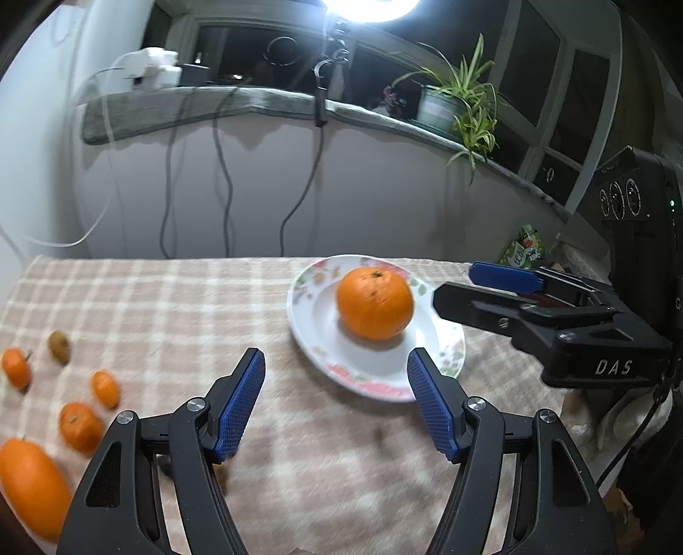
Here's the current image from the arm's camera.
Is the breadth of the large orange located at <375, 305> smaller than 10 cm?
Yes
How far from the camera would you say the large orange located at <375, 305> is?
21.1 cm
How far is the plate located at <371, 369> to the large orange located at <375, 305>?
5.7 cm
